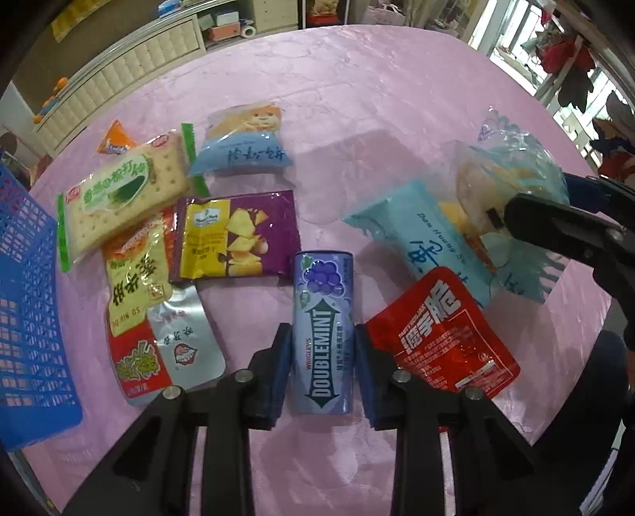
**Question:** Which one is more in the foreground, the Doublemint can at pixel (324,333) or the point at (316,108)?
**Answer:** The Doublemint can at pixel (324,333).

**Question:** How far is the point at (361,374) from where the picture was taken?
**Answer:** 89 mm.

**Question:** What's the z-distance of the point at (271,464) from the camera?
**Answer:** 96 mm.

